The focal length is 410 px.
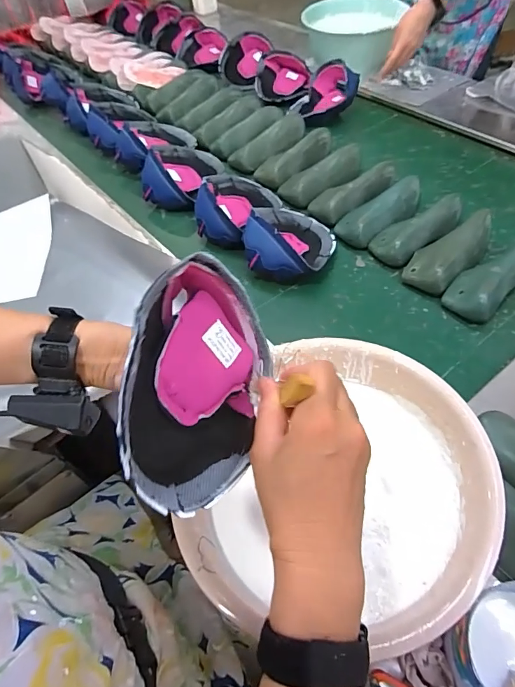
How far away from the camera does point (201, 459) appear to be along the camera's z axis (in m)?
0.298

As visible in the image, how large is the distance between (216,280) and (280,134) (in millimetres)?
842

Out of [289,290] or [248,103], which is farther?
[248,103]

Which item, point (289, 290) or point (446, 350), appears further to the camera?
point (289, 290)

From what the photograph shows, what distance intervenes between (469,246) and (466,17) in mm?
964

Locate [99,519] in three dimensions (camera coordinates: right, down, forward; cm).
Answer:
(-21.0, 23.9, 55.0)

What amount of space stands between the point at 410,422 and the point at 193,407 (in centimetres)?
27.9

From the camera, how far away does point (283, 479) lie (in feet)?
0.799

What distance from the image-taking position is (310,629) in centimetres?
20.5

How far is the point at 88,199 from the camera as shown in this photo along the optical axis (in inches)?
33.09

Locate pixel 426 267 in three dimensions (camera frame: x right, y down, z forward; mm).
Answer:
(303, -131, 722)

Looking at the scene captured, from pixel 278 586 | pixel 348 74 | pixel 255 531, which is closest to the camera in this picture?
pixel 278 586

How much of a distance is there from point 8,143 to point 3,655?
0.998m

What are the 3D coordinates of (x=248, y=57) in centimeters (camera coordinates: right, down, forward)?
(-2.0, -92.9, 141.3)

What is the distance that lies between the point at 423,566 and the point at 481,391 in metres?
0.296

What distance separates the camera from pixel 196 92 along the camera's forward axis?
1266 mm

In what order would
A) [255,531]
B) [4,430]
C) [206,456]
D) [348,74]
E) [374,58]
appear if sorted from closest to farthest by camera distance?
1. [206,456]
2. [255,531]
3. [4,430]
4. [348,74]
5. [374,58]

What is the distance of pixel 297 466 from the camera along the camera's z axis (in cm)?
24.1

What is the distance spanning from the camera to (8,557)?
26.6 centimetres

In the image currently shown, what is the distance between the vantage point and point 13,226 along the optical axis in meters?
0.943

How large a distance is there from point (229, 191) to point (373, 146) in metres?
0.443

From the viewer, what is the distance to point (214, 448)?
0.310 m

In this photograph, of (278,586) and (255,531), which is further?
(255,531)
